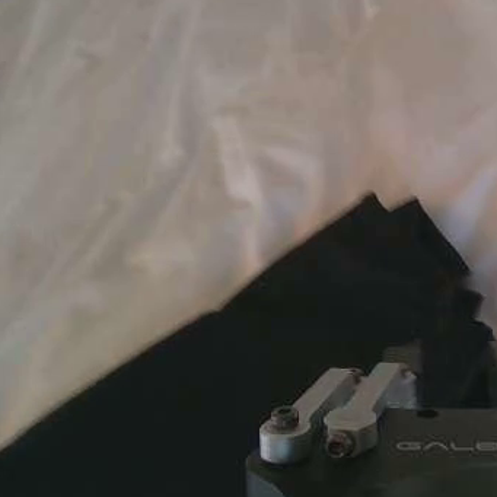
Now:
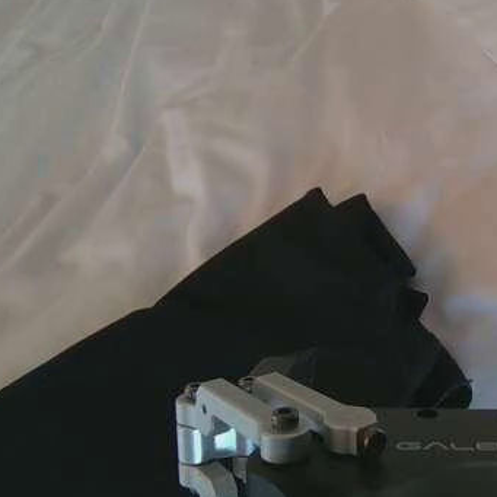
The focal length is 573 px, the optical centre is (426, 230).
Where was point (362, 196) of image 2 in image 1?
[414, 199]
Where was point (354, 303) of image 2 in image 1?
[413, 304]
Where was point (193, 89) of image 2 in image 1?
[242, 95]
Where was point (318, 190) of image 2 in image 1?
[372, 195]
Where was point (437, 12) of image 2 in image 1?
[480, 14]
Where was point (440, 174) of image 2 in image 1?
[490, 176]
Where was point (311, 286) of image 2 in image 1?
[369, 288]
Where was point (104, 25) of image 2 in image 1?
[152, 33]
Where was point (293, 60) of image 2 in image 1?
[339, 65]
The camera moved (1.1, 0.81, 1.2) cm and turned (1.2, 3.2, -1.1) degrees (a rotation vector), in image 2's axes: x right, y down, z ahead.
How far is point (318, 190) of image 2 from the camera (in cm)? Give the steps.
Match in image 1: (372, 195)
Lens distortion: small
With the camera's turn undone = (372, 195) rotated by (-1.2, -3.2, 1.1) degrees = (340, 205)
Shift in x = 340 - 318 = 22 px
Pixels from centre = 340 - 426 = -86 px
Depth = (focal length * move right - pixels from centre * move ahead) / shift = (573 * 1.1 - (-86) * 1.2) / 22 = (630.3 - (-103.2)) / 22 = 733.5 / 22 = 33.3 cm
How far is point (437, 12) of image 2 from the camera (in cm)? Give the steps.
Match in image 1: (480, 14)
Lens distortion: small
With the camera's turn undone = (480, 14) rotated by (-1.2, -3.2, 1.1) degrees = (452, 29)
Shift in y = 29 - 12 = 17 px
Pixels from centre = 29 - 230 = -201 px
Depth = (focal length * move down - pixels from centre * move ahead) / shift = (573 * 0.81 - (-201) * 1.2) / 17 = (464.13 - (-241.2)) / 17 = 705.33 / 17 = 41.5 cm
